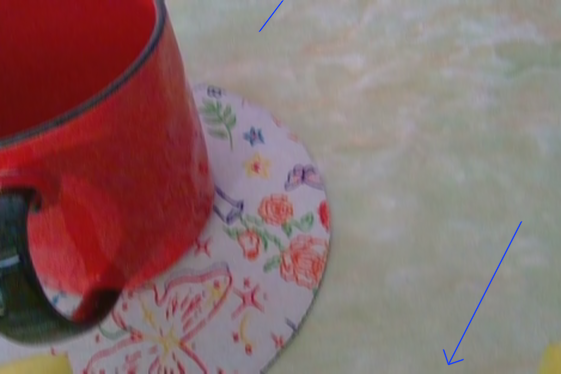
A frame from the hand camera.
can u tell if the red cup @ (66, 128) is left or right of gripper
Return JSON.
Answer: {"value": "left"}
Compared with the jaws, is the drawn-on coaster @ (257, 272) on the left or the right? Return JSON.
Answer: {"value": "left"}
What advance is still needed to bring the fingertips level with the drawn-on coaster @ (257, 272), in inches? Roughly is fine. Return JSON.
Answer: {"value_in": 3}
